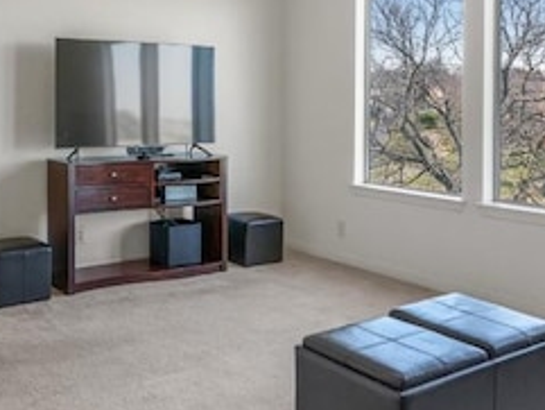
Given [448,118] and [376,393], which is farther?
[448,118]

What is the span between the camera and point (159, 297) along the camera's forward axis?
4.56m

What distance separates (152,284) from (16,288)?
1.00 m

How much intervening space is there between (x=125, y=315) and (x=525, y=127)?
279 centimetres

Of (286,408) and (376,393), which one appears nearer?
(376,393)

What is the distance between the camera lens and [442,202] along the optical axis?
4.97 meters

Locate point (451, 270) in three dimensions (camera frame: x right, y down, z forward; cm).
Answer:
(117, 41, 495)

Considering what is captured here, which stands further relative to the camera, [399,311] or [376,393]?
[399,311]

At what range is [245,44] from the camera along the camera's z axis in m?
5.71

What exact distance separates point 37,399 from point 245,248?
8.36 feet

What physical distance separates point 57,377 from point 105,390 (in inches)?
11.0

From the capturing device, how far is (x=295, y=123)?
5.98 m

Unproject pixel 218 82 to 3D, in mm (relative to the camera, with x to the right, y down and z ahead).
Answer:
(-458, -1014, 5567)

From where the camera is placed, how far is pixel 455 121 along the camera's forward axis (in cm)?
498

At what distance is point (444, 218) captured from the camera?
4.96 metres

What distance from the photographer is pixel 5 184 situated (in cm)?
449

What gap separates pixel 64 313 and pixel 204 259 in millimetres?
1336

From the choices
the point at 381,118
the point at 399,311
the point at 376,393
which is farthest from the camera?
the point at 381,118

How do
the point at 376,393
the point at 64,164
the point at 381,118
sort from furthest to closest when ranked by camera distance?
1. the point at 381,118
2. the point at 64,164
3. the point at 376,393

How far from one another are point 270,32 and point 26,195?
256cm

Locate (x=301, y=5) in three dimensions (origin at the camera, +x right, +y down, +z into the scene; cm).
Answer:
(24, -172, 578)

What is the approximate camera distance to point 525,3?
4503 millimetres

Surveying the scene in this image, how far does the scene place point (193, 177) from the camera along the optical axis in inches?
201
